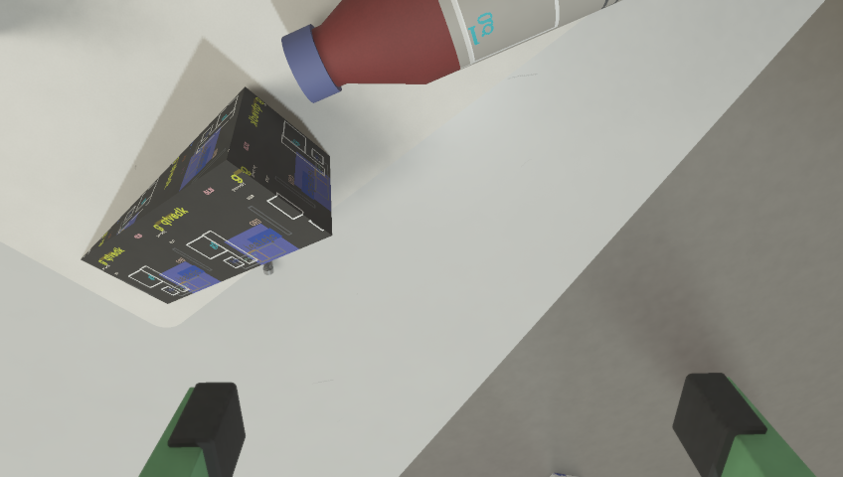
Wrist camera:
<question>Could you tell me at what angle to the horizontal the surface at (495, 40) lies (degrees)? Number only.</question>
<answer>30</answer>
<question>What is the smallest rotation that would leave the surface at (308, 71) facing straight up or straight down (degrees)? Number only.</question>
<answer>12</answer>
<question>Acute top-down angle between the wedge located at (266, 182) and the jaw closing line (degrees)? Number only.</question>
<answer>42</answer>
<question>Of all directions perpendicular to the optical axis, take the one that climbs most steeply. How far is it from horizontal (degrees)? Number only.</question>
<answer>40</answer>
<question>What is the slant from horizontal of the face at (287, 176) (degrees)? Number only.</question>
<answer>90</answer>
